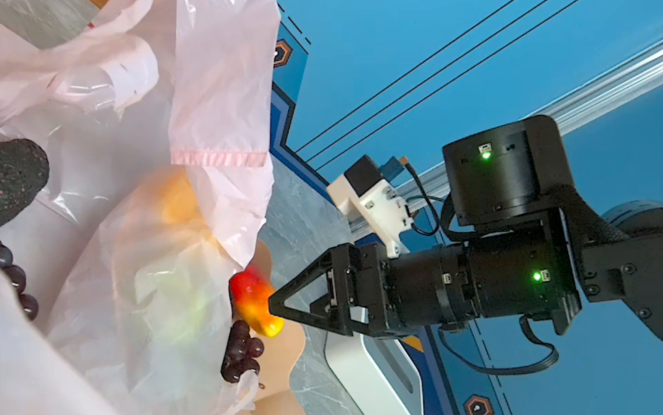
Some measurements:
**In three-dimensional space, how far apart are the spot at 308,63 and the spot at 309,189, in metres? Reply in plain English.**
Straight-line distance, the spot at 308,63 to the spot at 309,189: 0.242 metres.

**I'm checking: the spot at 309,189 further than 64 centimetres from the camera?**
yes

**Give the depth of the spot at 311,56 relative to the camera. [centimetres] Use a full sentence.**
From where the picture was taken, the spot at 311,56 is about 75.3 centimetres away.

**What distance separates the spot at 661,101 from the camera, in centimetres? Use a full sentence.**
The spot at 661,101 sits 93.9 centimetres from the camera.

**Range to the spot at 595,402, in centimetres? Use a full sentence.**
In camera coordinates, the spot at 595,402 has a depth of 79.1 centimetres.

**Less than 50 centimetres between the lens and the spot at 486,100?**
no

